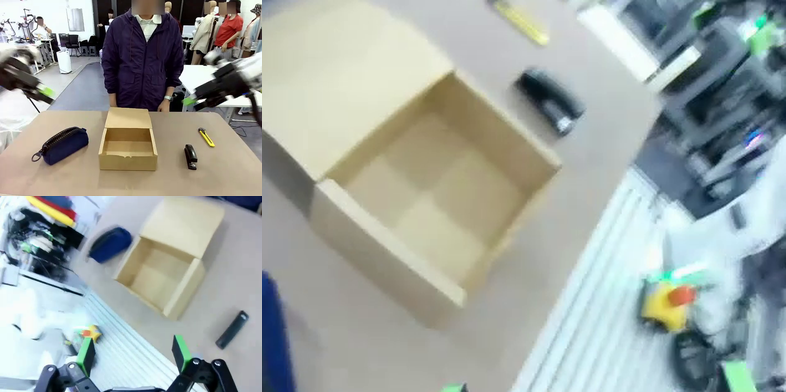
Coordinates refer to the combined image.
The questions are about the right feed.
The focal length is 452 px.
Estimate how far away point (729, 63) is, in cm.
206.9
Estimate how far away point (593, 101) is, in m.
0.80
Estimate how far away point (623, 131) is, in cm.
82.5
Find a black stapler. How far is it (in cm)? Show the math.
Location: (547, 99)
Opposite edges: (537, 109), (562, 86)
Size in the image = √((562 - 537)² + (109 - 86)²) = 34 px
Physical size ≈ 5.3 cm
Distance = focal length · physical size / size in the image = 452 · 5.3 / 34 = 70.5 cm
